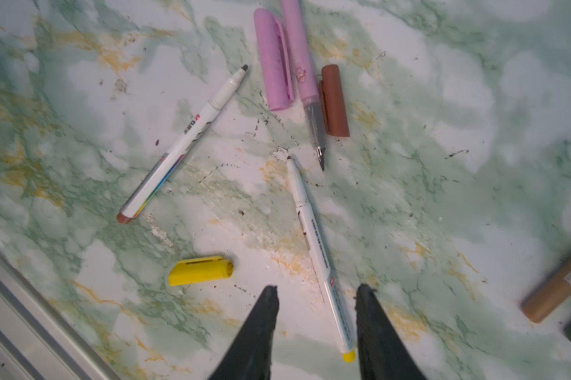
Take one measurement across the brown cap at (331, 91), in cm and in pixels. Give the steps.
Actual size ≈ 4.1 cm
Endpoints: (327, 65), (338, 136)
Apparent size = √((338 - 327)² + (136 - 65)²) = 72 px
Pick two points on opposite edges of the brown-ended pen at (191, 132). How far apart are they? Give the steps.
Actual size ≈ 13.2 cm
Endpoints: (120, 222), (246, 65)
Apparent size = √((246 - 120)² + (222 - 65)²) = 201 px
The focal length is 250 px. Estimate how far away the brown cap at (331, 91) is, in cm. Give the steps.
Distance from the camera = focal length · actual size / apparent size = 250 · 4.1 / 72 = 14.2 cm
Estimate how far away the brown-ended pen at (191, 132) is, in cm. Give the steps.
Distance from the camera = focal length · actual size / apparent size = 250 · 13.2 / 201 = 16.4 cm
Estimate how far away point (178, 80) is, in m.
0.168
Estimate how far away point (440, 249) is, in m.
0.159
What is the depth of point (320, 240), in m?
0.159
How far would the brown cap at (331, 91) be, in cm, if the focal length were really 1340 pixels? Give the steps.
Distance from the camera = focal length · actual size / apparent size = 1340 · 4.1 / 72 = 76.3 cm
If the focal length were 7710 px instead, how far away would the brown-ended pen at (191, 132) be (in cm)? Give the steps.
Distance from the camera = focal length · actual size / apparent size = 7710 · 13.2 / 201 = 506.3 cm
